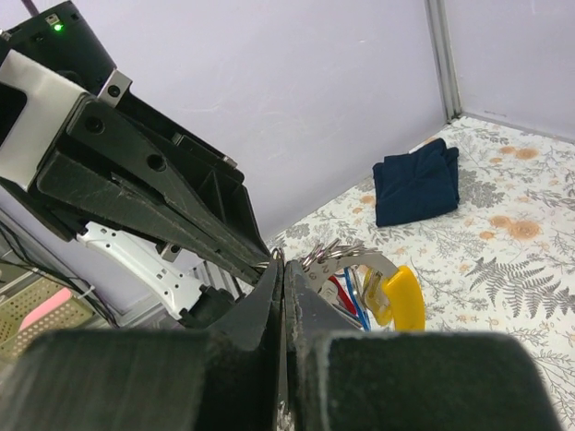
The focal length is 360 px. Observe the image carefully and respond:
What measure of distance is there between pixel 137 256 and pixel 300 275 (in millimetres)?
476

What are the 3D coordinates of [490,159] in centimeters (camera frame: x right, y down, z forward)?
(43.0, -11.9, 76.1)

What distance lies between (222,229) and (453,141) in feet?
2.710

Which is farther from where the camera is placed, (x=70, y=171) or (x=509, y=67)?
(x=509, y=67)

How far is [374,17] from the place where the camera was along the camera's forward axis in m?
0.807

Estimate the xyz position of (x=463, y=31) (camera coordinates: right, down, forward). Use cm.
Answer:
(39.9, -41.6, 81.7)

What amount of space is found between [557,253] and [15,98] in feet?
2.173

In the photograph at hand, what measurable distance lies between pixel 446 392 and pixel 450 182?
75.4cm

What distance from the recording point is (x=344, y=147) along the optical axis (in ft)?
3.016

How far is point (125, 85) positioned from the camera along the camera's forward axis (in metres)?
0.187

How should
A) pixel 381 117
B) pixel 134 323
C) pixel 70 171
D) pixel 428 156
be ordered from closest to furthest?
1. pixel 70 171
2. pixel 428 156
3. pixel 134 323
4. pixel 381 117

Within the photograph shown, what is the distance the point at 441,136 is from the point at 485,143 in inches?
4.65

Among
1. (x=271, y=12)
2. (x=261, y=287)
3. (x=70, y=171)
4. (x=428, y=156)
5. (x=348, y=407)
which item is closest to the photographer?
(x=348, y=407)

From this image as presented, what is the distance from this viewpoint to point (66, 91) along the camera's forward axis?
0.168 metres

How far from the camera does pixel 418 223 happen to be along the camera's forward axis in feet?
2.316

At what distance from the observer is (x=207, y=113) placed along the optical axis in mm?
764

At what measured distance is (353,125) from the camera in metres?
0.903

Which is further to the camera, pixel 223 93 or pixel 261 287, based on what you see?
pixel 223 93

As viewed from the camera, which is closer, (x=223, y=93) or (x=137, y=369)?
(x=137, y=369)

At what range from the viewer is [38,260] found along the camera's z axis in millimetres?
738

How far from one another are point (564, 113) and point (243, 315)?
87.0cm

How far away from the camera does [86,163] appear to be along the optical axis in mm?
175

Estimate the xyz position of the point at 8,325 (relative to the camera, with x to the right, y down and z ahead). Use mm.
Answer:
(-799, 315, 1018)
